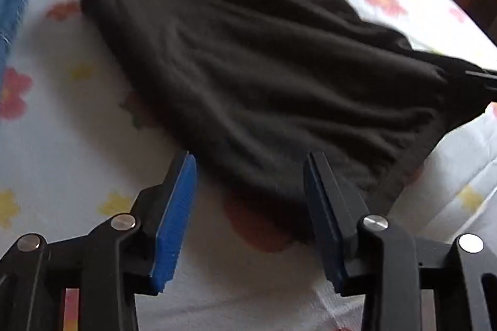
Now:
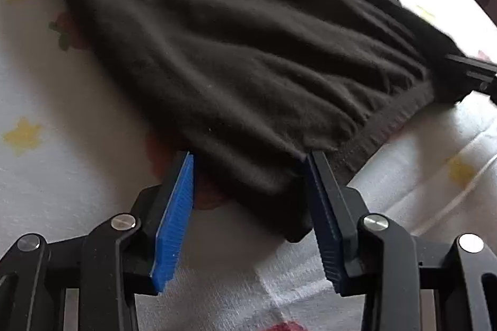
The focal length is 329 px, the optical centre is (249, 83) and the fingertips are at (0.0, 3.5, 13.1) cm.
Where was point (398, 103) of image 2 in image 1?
[423, 137]
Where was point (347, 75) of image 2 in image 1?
[378, 125]
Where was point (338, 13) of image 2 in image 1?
[364, 68]
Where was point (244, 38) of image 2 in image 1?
[291, 112]
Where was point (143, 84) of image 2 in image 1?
[217, 159]
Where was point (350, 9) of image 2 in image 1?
[373, 62]
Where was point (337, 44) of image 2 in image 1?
[367, 97]
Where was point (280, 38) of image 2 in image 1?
[320, 102]
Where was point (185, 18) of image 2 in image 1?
[240, 98]
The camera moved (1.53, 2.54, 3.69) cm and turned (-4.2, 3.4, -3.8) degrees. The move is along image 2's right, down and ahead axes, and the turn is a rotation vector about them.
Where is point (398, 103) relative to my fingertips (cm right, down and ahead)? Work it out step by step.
Match in image 1: (423, 137)
Lens distortion: too large to triangulate
Estimated depth ≈ 16.1 cm
Right of the camera ≈ 7.9 cm
Down from the camera ≈ 1.0 cm
From the fingertips = (right, down, depth) - fingertips = (7.9, 1.0, 16.1) - (0.0, 3.5, 13.1) = (7.9, -2.5, 3.0) cm
Between the fingers? no
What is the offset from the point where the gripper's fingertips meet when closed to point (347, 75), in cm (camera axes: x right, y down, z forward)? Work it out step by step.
Match in image 1: (378, 125)
Lens distortion: too large to triangulate
Estimated depth ≈ 16.5 cm
Right of the camera = (x - centre x) * depth / focal length = (347 - 249) * 16.5 / 329 = 4.9 cm
Down from the camera = (y - centre y) * depth / focal length = (75 - 83) * 16.5 / 329 = -0.4 cm
From the fingertips = (right, down, depth) - fingertips = (4.9, -0.4, 16.5) - (0.0, 3.5, 13.1) = (4.9, -3.9, 3.4) cm
Between the fingers? no
